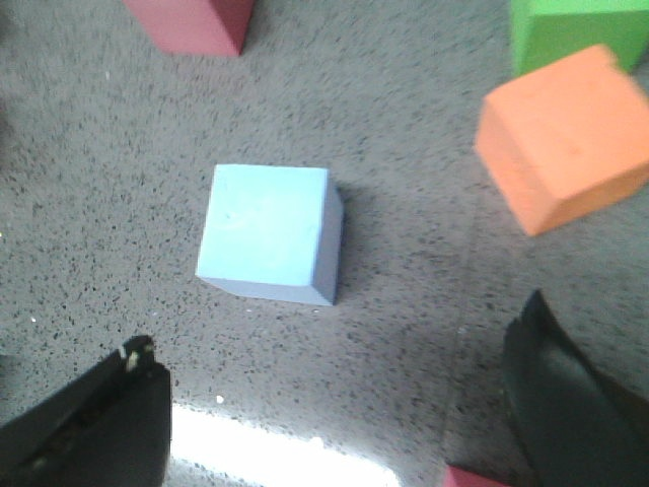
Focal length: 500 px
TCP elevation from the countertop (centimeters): 16
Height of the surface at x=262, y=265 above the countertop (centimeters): 6
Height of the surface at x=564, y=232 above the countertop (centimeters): 0
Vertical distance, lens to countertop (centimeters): 28
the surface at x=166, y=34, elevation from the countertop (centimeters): 2
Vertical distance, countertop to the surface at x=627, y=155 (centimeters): 6
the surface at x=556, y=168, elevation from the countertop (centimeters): 6
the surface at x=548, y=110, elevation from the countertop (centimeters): 6
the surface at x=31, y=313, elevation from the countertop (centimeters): 0
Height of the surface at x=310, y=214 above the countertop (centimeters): 6
